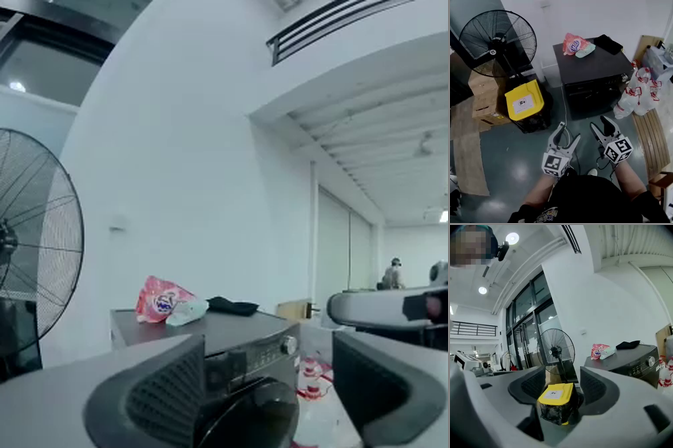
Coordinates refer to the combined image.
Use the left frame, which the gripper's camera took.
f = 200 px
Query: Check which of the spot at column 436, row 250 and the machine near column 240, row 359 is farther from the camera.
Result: spot at column 436, row 250
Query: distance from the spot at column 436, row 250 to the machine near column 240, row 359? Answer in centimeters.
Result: 522.8
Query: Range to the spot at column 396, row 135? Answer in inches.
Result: 68.3
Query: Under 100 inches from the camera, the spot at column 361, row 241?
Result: No
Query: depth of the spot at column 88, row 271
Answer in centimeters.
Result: 99.4
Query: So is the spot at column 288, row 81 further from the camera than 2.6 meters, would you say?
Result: No
